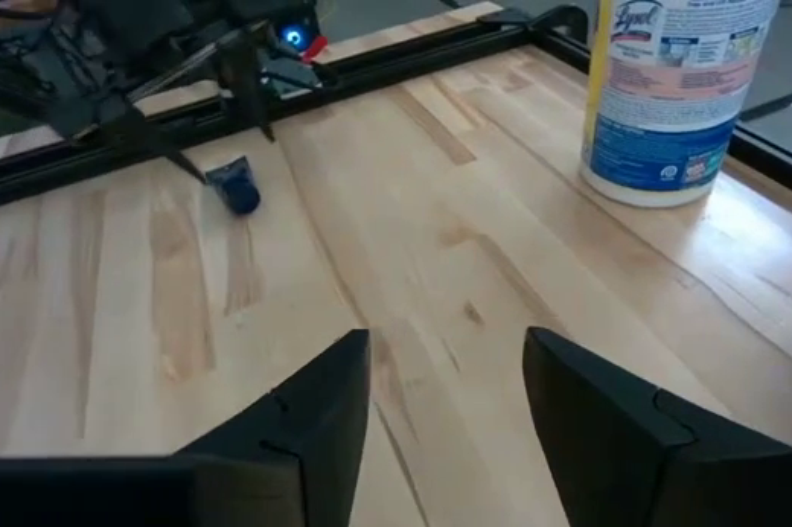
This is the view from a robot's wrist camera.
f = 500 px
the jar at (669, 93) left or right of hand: right
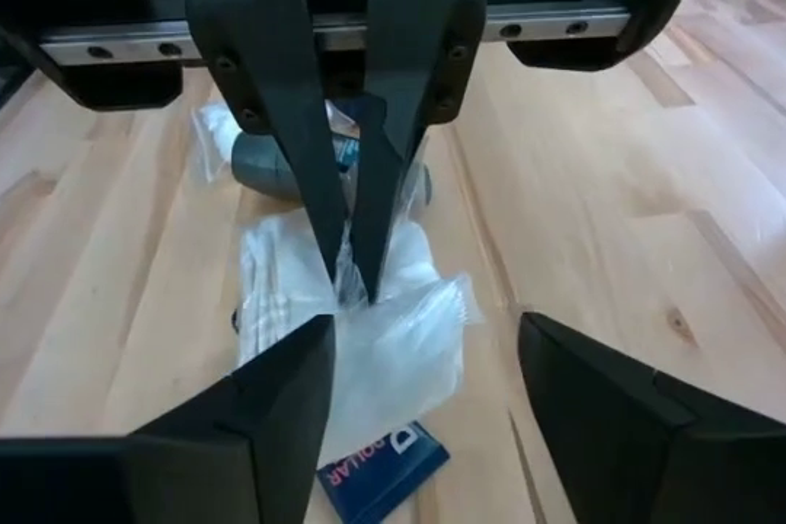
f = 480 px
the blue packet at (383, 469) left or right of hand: left
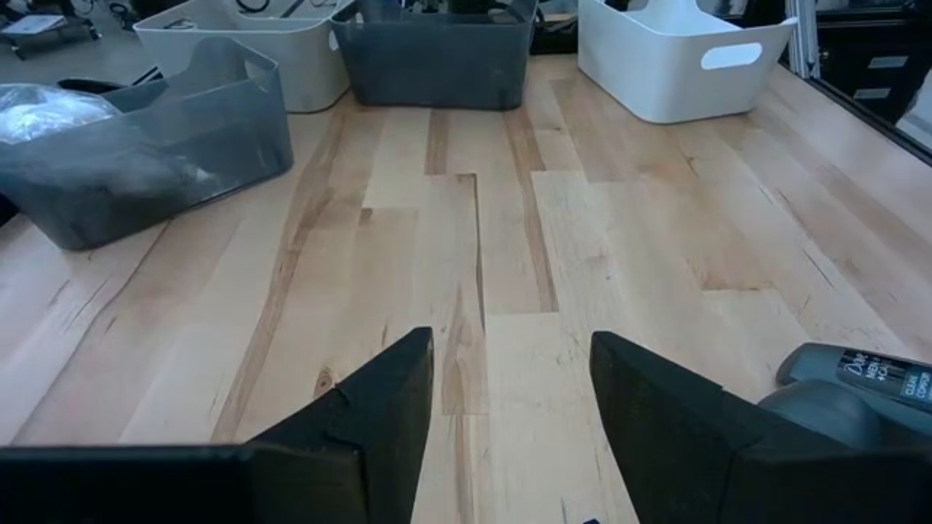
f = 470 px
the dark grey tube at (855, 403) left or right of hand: right
